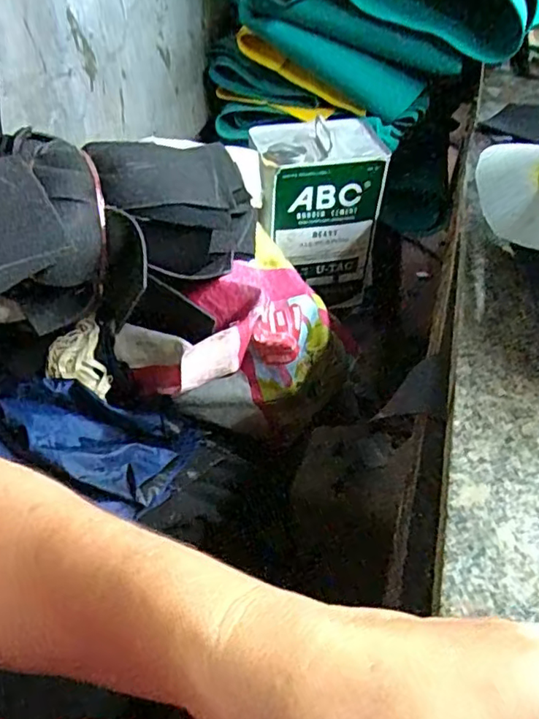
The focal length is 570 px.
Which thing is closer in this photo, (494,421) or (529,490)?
(529,490)

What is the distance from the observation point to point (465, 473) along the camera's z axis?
295 mm

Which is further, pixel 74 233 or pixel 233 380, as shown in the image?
pixel 233 380

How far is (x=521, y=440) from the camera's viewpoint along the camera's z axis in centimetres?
31.1

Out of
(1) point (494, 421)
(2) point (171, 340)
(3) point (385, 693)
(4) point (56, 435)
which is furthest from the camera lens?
(2) point (171, 340)

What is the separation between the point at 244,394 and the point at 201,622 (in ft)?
1.337

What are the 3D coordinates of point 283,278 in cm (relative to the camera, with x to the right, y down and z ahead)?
(1.4, -8.2, 57.5)

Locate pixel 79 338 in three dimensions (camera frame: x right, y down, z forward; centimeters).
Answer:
(-19.9, -2.2, 59.5)

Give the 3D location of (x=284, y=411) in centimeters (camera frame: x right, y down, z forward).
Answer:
(1.5, 5.3, 59.0)

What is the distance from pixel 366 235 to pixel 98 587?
0.612 meters

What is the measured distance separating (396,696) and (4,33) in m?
0.611

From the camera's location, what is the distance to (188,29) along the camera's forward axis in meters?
0.822

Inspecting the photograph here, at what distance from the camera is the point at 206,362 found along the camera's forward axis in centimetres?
46.2

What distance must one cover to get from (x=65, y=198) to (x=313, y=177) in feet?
0.961

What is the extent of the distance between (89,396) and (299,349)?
191 mm

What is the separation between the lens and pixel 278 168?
25.06 inches

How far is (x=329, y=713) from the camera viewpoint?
136 millimetres

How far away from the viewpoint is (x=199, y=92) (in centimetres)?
90.7

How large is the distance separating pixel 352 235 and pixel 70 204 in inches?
14.47

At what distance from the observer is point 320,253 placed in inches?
28.60

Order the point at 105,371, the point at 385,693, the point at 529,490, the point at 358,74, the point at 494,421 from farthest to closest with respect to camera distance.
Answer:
the point at 358,74
the point at 105,371
the point at 494,421
the point at 529,490
the point at 385,693

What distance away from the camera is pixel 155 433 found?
0.501 meters

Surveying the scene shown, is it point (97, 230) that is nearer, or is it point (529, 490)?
point (529, 490)
